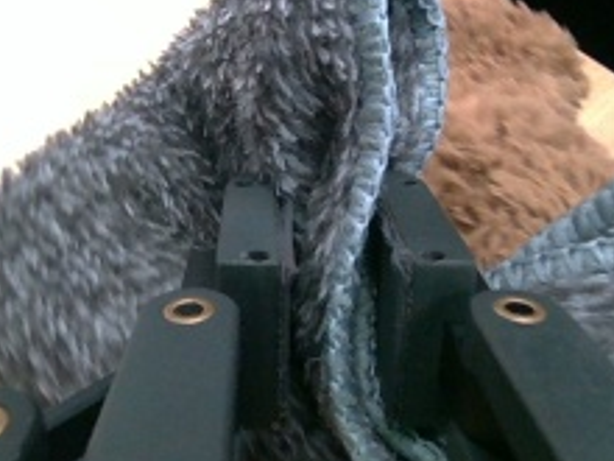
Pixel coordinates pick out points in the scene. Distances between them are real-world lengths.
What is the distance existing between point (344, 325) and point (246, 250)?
0.020 metres

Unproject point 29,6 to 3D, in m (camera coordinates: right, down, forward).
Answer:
(-0.167, -0.134, 0.355)

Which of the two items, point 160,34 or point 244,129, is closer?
point 244,129

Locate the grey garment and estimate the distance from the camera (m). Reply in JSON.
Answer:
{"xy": [305, 104], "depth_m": 0.106}

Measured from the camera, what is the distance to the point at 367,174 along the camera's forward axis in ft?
0.321

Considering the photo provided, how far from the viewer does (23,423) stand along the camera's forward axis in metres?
0.059

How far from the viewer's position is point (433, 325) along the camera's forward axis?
0.085 m

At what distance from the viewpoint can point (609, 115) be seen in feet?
1.394

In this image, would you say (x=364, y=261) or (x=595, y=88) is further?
(x=595, y=88)

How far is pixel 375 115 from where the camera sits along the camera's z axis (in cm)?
9.9

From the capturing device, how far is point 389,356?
0.089 meters

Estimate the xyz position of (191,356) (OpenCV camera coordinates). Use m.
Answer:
(-0.013, 0.014, 0.068)

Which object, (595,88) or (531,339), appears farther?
(595,88)

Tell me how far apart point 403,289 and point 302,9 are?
0.177 feet

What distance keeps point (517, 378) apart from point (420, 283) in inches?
0.84

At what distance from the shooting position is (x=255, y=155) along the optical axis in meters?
0.111

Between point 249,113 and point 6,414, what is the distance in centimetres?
6.8

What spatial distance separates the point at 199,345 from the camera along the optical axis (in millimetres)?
69
